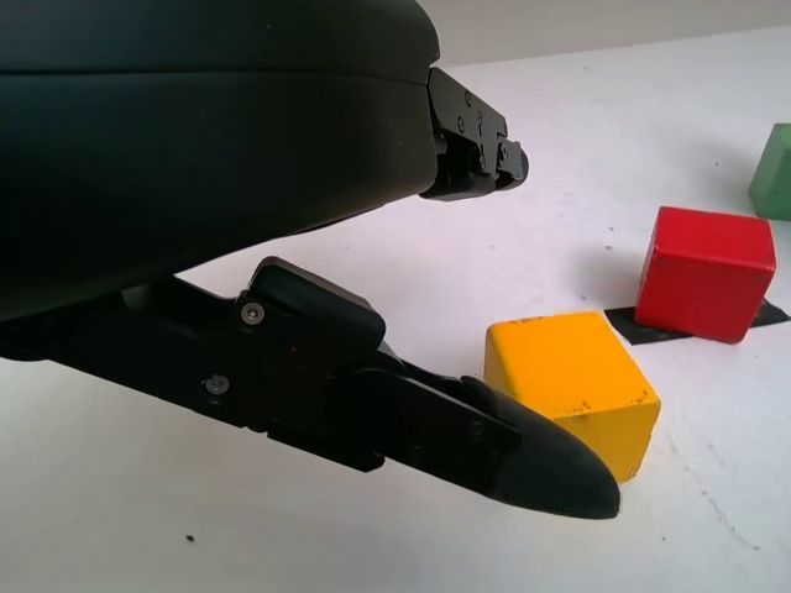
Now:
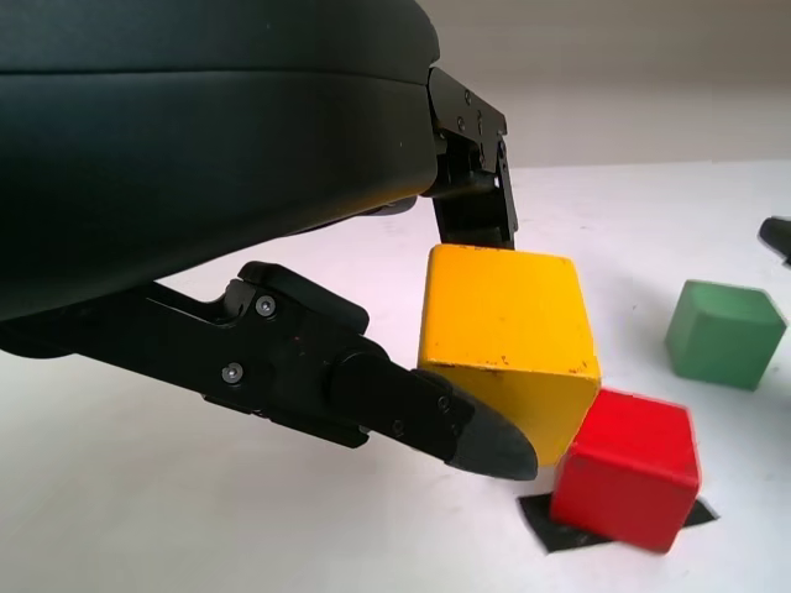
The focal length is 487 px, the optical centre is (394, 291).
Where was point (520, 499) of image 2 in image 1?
[607, 312]
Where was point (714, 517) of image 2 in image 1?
[788, 317]
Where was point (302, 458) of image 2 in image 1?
[414, 293]
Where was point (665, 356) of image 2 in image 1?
[749, 203]
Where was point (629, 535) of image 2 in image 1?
[707, 332]
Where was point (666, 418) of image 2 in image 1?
[744, 226]
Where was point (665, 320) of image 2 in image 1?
[749, 173]
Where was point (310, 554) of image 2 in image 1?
[432, 353]
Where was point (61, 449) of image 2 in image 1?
[221, 296]
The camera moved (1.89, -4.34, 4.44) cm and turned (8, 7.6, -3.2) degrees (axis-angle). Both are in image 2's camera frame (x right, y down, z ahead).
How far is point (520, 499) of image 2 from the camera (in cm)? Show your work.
In image 1: (607, 312)
Lens distortion: small
With the camera's turn undone = (607, 312) rotated by (-8, -7.6, 3.2) degrees = (533, 388)
Parallax in y = 388 - 499 = -111 px
Pixels from centre = 388 - 291 = 97 px
Depth = (focal length · move down - pixels from centre · move ahead) / parallax = (487 · (-4.34) - 97 · 4.44) / (-111) = (-2113.58 - 430.68) / (-111) = -2544.26 / (-111) = 22.9 cm
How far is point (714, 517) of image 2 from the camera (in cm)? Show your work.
In image 1: (788, 317)
Lens distortion: small
With the camera's turn undone = (788, 317) rotated by (-8, -7.6, 3.2) degrees = (694, 400)
Parallax in y = 400 - 517 = -117 px
Pixels from centre = 400 - 291 = 109 px
Depth = (focal length · move down - pixels from centre · move ahead) / parallax = (487 · (-4.34) - 109 · 4.44) / (-117) = (-2113.58 - 483.96) / (-117) = -2597.54 / (-117) = 22.2 cm
